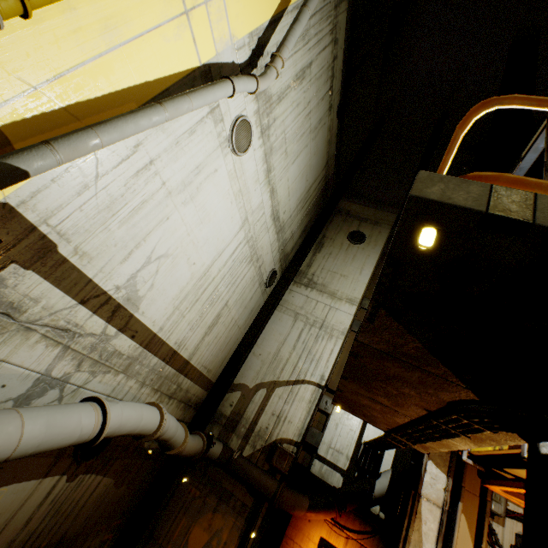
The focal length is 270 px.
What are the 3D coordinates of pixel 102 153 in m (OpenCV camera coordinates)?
(-2.29, -1.61, 3.66)

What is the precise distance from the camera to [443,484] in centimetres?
555

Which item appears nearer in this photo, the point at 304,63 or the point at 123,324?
the point at 123,324

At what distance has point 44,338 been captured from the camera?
384cm

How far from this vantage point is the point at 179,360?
706 cm

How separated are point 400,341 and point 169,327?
5117 mm

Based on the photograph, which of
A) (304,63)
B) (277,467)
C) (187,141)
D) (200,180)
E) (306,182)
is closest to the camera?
(187,141)

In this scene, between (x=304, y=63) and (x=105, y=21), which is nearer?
(x=105, y=21)

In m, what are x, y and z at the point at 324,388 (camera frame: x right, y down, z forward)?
(1.68, 3.76, 9.02)

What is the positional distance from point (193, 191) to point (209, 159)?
2.35 feet

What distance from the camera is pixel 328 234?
1306 centimetres

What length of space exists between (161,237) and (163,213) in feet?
1.48

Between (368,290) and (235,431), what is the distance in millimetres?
7085

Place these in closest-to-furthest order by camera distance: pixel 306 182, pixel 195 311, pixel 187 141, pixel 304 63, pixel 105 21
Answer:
pixel 105 21 < pixel 187 141 < pixel 195 311 < pixel 304 63 < pixel 306 182

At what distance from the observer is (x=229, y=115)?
553cm

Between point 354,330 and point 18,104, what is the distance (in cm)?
1003

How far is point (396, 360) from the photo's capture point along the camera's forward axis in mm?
2934

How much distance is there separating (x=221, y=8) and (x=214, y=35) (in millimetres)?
417

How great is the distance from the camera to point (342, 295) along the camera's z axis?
36.5 feet

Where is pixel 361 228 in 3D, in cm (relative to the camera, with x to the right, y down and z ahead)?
(418, -218, 1305)

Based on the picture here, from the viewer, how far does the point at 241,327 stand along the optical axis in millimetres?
9852

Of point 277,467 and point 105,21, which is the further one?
point 277,467

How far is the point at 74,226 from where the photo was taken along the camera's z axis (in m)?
3.66
